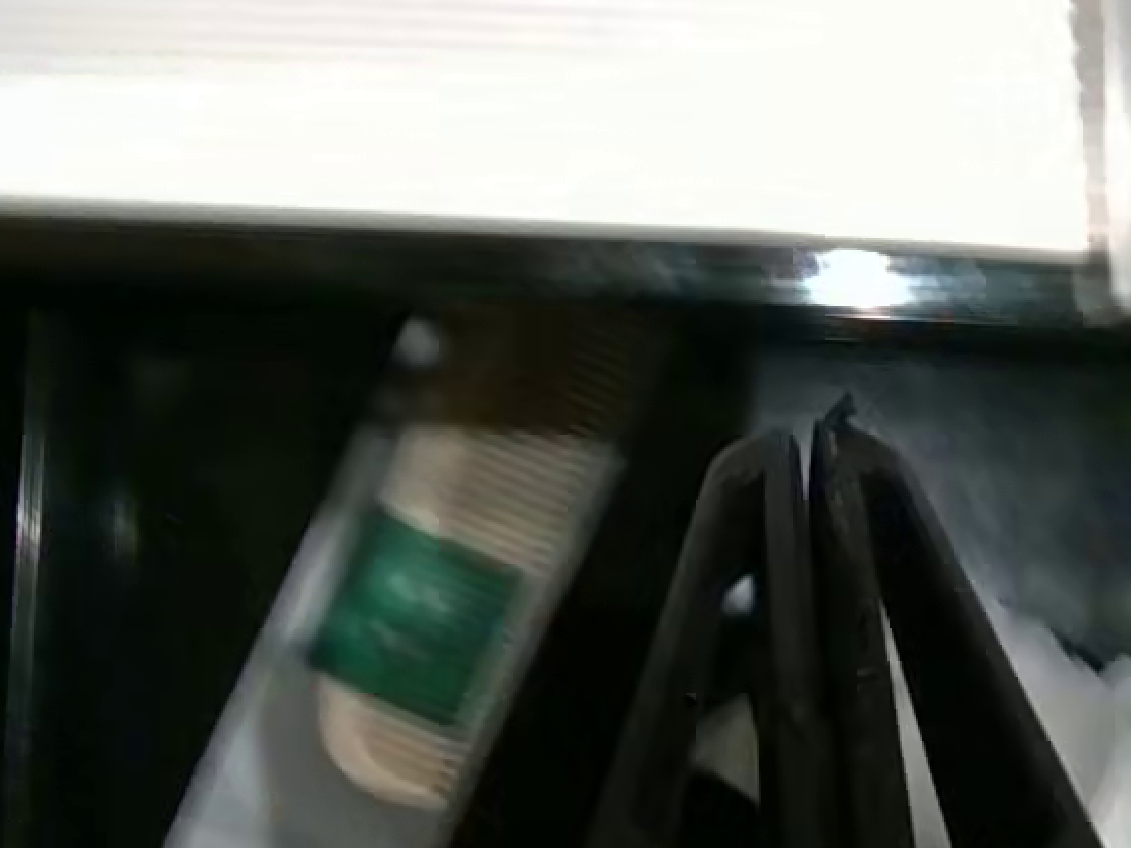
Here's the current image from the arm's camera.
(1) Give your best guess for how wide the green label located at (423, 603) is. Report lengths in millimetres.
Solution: 26 millimetres
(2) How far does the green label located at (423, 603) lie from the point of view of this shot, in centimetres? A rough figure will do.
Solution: 21 centimetres
